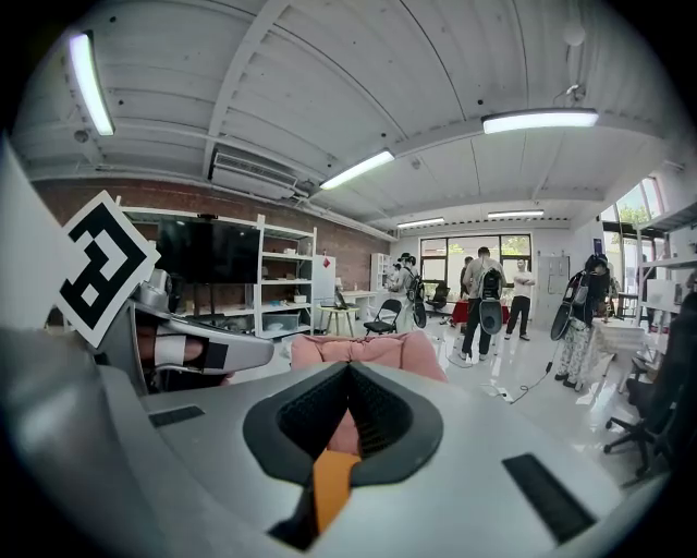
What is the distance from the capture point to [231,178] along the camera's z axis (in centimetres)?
191.1

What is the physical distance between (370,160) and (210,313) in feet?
8.88

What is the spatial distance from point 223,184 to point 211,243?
128.6 centimetres

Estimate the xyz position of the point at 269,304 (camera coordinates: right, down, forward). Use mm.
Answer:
(-1318, 392, 2540)

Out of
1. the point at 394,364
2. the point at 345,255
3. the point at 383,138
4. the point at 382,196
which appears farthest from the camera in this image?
the point at 345,255

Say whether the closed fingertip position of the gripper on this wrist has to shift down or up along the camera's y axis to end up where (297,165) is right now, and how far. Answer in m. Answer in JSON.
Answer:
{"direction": "up", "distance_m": 1.796}

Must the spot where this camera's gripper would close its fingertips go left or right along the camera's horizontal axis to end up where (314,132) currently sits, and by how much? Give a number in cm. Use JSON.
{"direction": "left", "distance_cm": 42.5}

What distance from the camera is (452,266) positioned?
4.29m

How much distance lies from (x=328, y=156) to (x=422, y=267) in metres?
4.03

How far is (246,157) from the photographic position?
1712mm

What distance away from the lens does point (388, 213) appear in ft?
12.74

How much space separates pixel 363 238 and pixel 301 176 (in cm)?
270.4

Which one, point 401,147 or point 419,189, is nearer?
point 401,147

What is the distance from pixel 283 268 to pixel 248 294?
83.8 cm

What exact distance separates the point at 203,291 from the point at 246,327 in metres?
0.94

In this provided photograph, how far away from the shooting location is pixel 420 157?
6.321 feet

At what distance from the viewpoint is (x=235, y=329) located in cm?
222.0

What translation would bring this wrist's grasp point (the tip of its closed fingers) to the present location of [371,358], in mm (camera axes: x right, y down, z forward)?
(102, 280, 563)

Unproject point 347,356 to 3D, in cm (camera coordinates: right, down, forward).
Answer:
(-0.8, 32.0, 65.6)

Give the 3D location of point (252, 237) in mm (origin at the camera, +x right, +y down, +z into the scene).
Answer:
(-1230, -551, 1867)

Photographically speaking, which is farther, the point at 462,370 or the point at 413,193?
the point at 413,193

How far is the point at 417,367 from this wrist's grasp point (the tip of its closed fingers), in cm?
68.4

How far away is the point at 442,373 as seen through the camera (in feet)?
1.93

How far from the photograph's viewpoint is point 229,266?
172.9 cm

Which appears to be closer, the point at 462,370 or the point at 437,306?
the point at 462,370

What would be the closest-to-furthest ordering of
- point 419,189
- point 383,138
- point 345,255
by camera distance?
point 383,138 < point 419,189 < point 345,255

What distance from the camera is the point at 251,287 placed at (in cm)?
255.3
